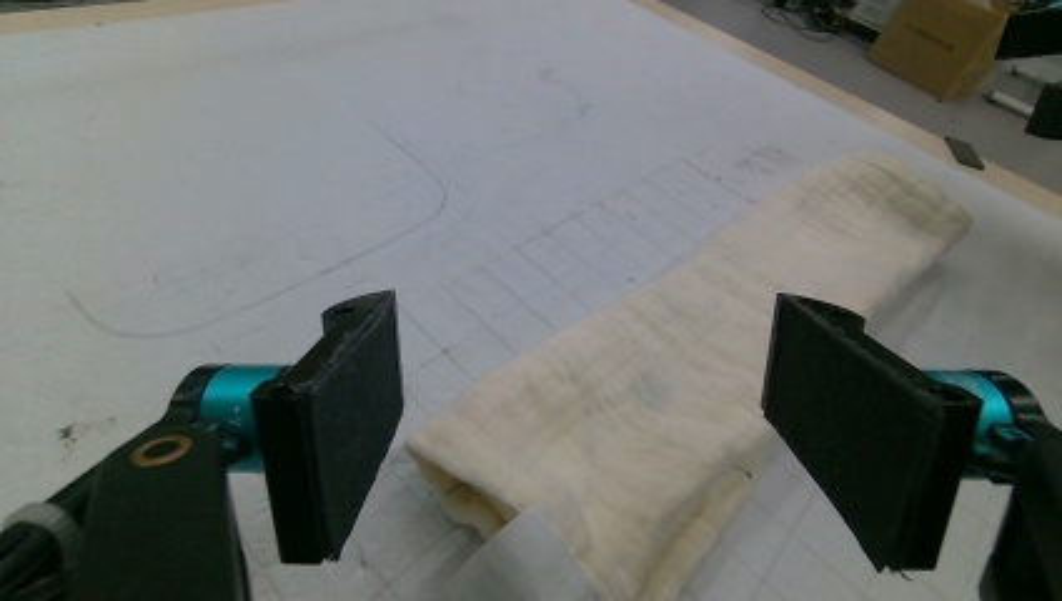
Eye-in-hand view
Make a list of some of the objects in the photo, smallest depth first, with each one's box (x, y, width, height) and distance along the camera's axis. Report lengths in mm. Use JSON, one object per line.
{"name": "folded beige cloth", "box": [408, 155, 561, 446], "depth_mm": 169}
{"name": "small black object", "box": [944, 138, 40, 32], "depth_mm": 449}
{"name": "cardboard box", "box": [869, 0, 140, 100], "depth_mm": 2335}

